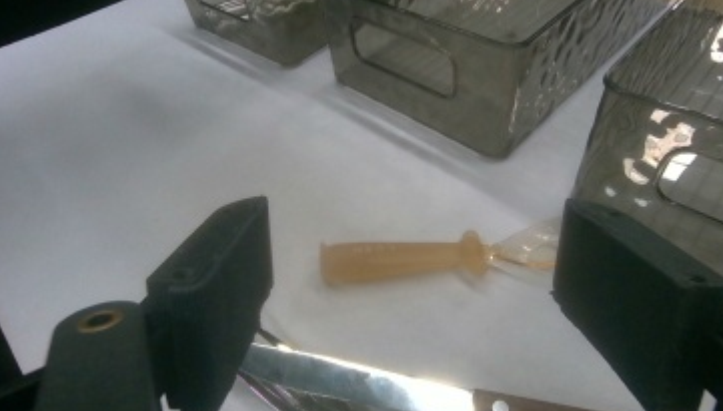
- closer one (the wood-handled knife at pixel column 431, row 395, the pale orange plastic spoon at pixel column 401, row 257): The wood-handled knife.
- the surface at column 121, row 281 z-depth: 0.234 meters.
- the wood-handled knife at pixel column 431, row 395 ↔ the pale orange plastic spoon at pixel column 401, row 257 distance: 0.064 meters.
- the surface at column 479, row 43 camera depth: 0.209 meters.
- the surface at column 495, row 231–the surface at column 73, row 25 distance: 0.477 meters.
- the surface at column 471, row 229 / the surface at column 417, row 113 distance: 0.092 meters.
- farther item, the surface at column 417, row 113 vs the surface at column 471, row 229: The surface at column 417, row 113.
